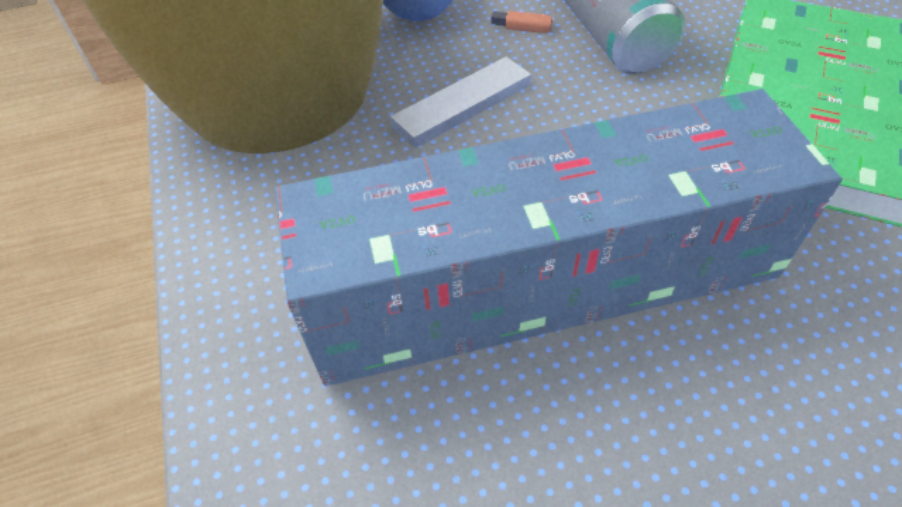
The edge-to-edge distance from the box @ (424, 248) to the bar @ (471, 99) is 8.8 cm.
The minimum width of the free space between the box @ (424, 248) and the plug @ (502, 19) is 18.2 cm.
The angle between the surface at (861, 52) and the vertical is 90 deg.
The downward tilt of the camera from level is 52 deg.
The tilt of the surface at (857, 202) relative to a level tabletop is 90 deg.
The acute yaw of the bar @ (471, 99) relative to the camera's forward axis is 55 deg.
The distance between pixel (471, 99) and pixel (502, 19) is 9.9 cm.
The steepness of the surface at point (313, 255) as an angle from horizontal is 0 deg.
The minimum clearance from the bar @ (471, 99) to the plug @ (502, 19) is 4.5 cm.
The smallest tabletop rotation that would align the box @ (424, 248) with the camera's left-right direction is 14 deg.
